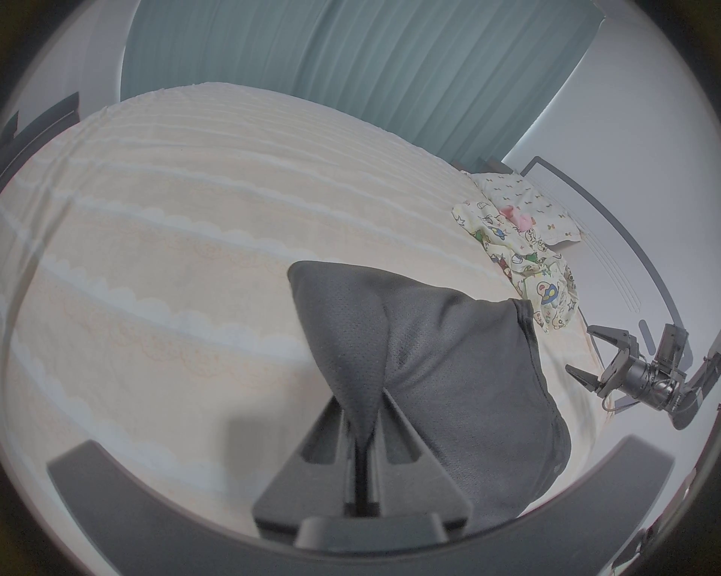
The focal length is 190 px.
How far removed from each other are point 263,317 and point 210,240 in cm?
7.9

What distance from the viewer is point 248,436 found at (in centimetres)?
7.5

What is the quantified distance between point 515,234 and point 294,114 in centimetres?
67.2

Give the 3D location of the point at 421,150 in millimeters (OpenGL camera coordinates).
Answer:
(343, 758, -910)

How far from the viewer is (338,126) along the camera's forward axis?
1.680 feet

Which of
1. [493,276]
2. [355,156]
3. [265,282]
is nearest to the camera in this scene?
[265,282]

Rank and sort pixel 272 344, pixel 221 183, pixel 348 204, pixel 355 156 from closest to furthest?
pixel 272 344, pixel 221 183, pixel 348 204, pixel 355 156

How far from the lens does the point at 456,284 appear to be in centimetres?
22.8

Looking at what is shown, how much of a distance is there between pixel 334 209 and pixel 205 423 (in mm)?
217

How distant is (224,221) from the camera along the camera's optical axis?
0.141 m

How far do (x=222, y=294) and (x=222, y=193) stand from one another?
118 millimetres

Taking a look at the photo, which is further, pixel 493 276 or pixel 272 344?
pixel 493 276

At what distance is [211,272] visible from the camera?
11.4cm

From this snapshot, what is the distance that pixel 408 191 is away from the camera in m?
0.354

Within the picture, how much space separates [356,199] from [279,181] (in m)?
0.100

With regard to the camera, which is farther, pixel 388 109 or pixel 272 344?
pixel 388 109

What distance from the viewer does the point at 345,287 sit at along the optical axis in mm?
117

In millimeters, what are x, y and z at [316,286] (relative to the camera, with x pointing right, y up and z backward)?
(-25, 1, -113)

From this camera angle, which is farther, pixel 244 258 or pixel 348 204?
pixel 348 204

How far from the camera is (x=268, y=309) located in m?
0.119

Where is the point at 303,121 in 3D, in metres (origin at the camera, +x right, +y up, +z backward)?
(-0.150, 0.447, -0.412)

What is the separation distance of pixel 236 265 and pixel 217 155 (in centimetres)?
19.4

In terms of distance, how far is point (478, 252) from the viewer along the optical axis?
0.331 metres
